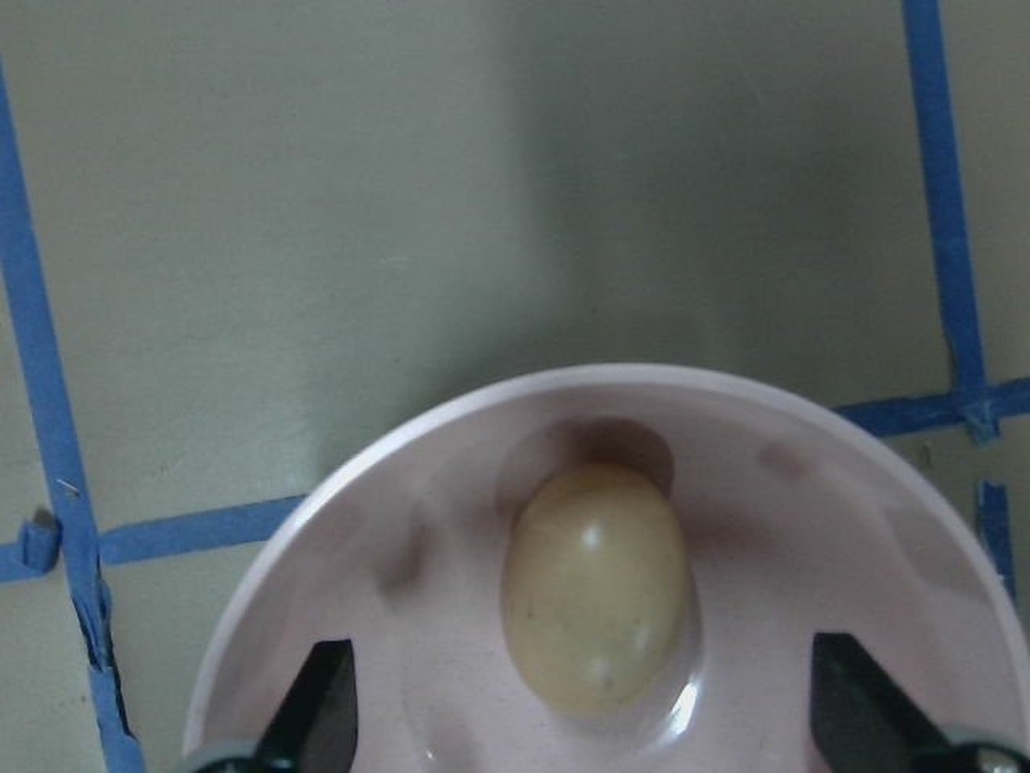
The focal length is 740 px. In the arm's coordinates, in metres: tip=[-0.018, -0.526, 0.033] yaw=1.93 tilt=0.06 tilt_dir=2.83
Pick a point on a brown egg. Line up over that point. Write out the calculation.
Brown egg: at (597, 588)
Spot straight below the gripper: (576, 656)
Error right in the picture ≈ 0.004 m
Error up in the picture ≈ 0.014 m
Picture right, in the arm's axes = (cos(yaw), sin(yaw)) = (cos(1.93), sin(1.93)) = (-0.352, 0.936)
Picture up, in the arm's axes = (-sin(yaw), cos(yaw)) = (-0.936, -0.352)
Move = error right × picture right + error up × picture up = 0.004 × (-0.352, 0.936) + 0.014 × (-0.936, -0.352) = (-0.015, -0.001) m
Goal = tip + move = (-0.018, -0.526) + (-0.015, -0.001) = (-0.033, -0.527) m
Distance to move = √((-0.015)² + (-0.001)²) = 0.015 m
Lined up before moving (within 0.02 m)? 0.015 < 0.02, so yes
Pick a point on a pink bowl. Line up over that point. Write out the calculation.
Pink bowl: at (403, 500)
Spot straight below the gripper: (576, 656)
Error right in the picture ≈ -0.038 m
Error up in the picture ≈ 0.032 m
Picture right, in the arm's axes = (cos(yaw), sin(yaw)) = (cos(1.93), sin(1.93)) = (-0.352, 0.936)
Picture up, in the arm's axes = (-sin(yaw), cos(yaw)) = (-0.936, -0.352)
Move = error right × picture right + error up × picture up = -0.038 × (-0.352, 0.936) + 0.032 × (-0.936, -0.352) = (-0.017, -0.047) m
Goal = tip + move = (-0.018, -0.526) + (-0.017, -0.047) = (-0.035, -0.573) m
Distance to move = √((-0.017)² + (-0.047)²) = 0.050 m
Lined up before moving (within 0.02 m)? 0.050 ≥ 0.02, so no
